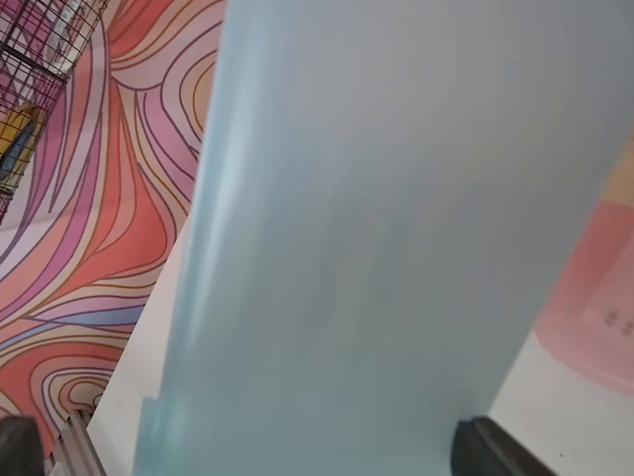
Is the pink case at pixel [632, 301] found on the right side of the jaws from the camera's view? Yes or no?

yes

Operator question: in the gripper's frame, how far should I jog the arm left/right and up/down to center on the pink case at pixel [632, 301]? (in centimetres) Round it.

You'd move 23 cm right and 8 cm down.

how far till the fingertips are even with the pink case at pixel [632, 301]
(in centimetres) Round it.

15 cm or so.

